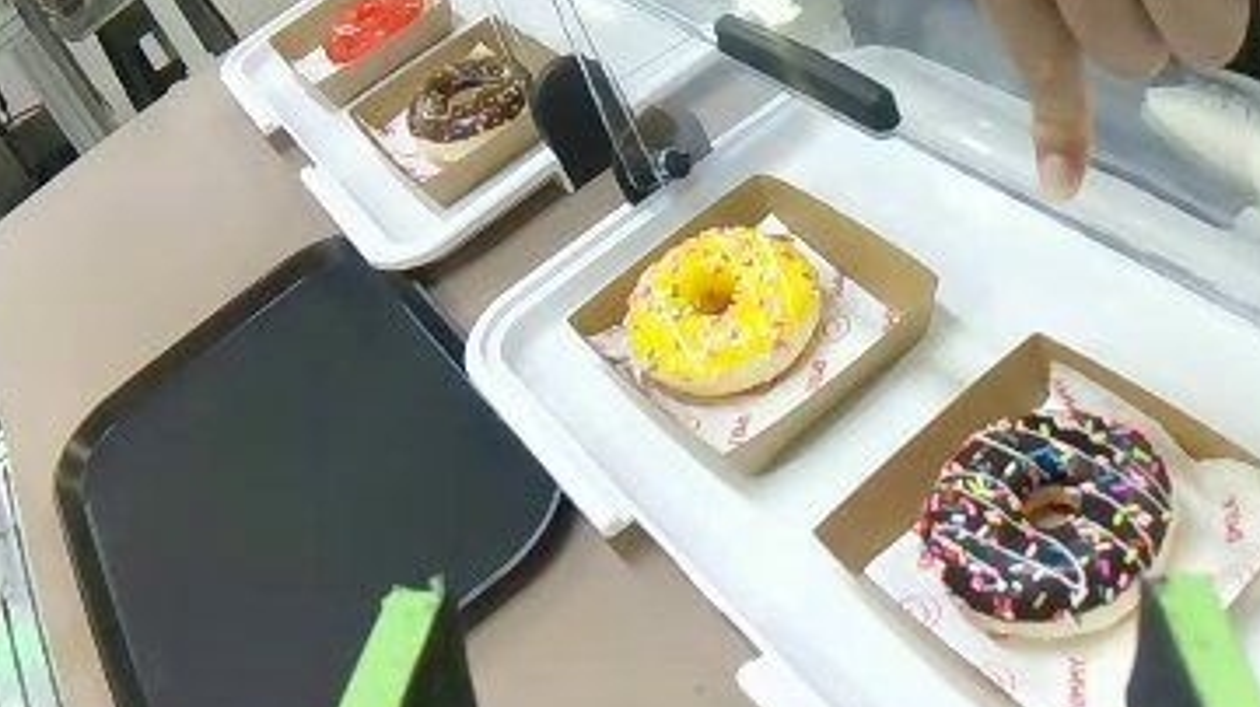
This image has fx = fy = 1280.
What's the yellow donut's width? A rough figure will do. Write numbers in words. four inches
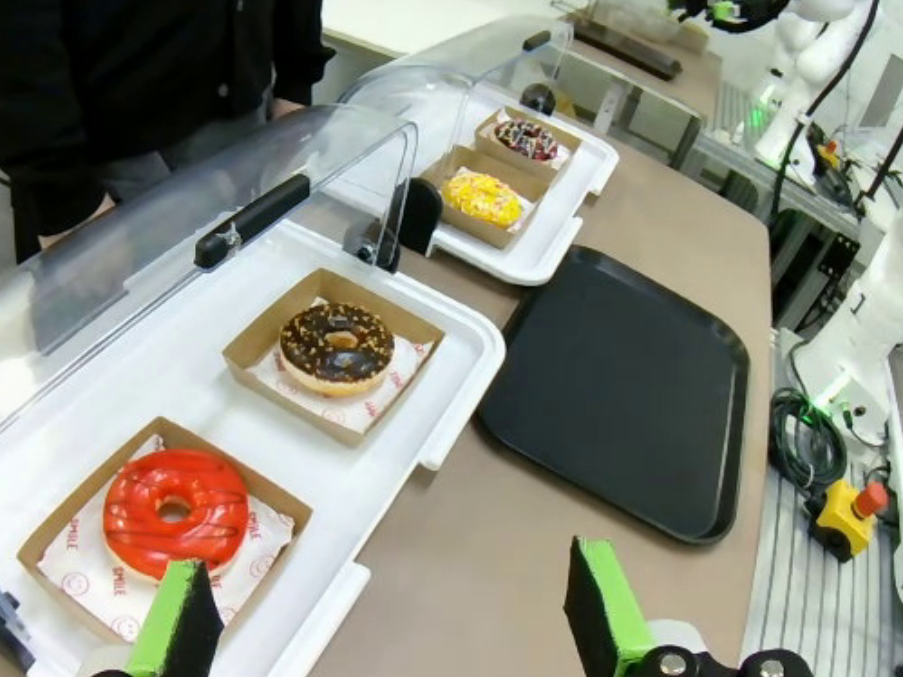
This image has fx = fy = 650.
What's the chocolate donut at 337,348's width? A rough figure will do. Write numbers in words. four inches
